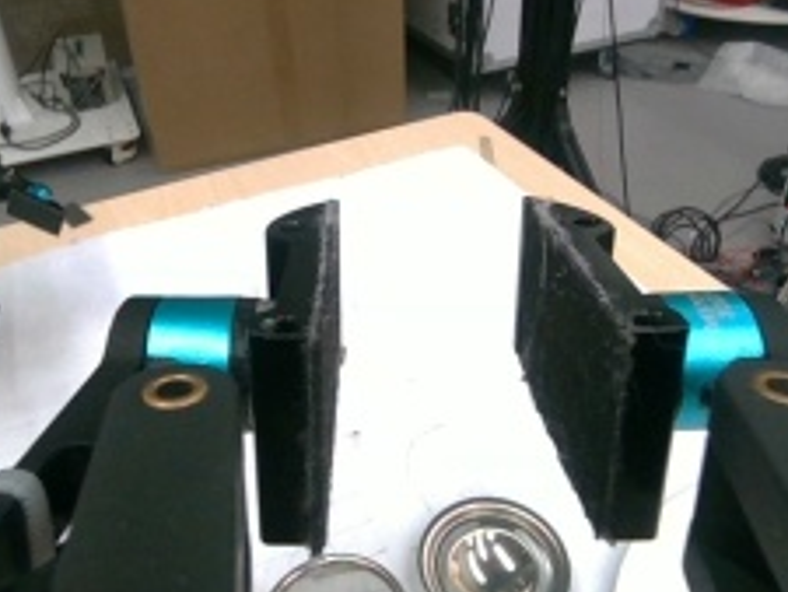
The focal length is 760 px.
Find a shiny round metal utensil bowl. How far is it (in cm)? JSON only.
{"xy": [495, 562], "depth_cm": 36.7}
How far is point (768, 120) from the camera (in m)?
2.217
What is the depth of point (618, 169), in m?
2.031
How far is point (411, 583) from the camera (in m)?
0.373
